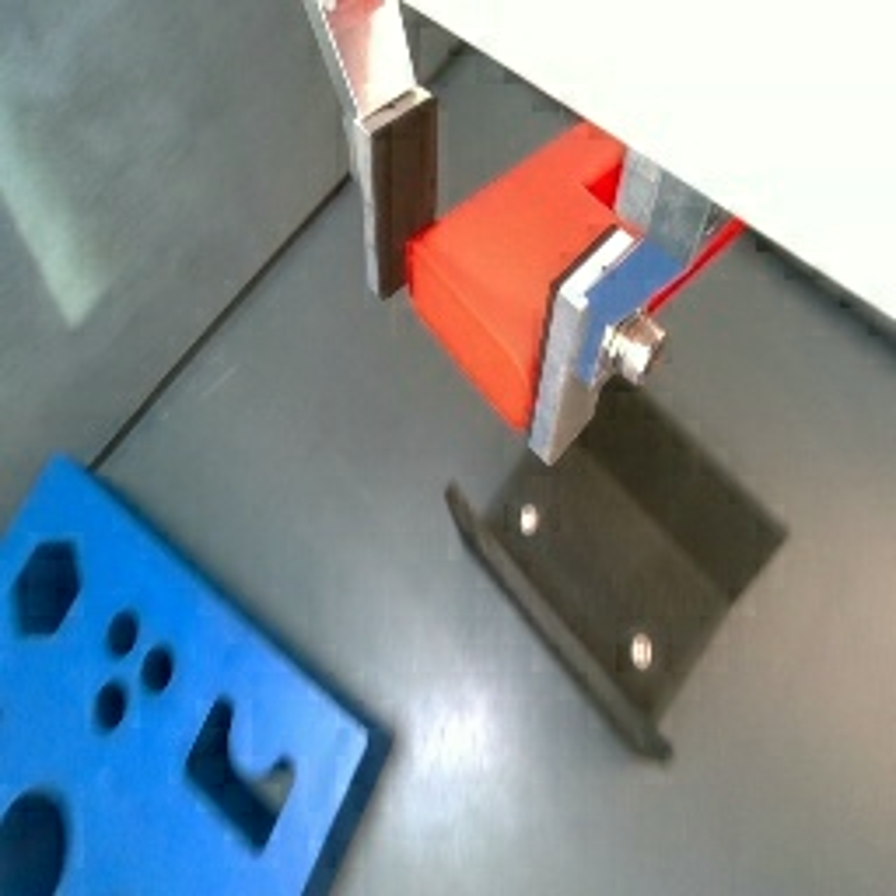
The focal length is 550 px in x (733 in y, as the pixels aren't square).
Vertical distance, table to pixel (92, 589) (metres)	0.050
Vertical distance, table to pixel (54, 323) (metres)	0.053
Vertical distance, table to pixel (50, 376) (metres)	0.041
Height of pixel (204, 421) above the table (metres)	0.000
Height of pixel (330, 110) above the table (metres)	0.032
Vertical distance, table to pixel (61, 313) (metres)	0.054
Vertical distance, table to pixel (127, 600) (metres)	0.050
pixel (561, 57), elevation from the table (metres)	0.245
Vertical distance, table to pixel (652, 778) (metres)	0.000
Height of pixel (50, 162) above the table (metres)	0.092
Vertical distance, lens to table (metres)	0.306
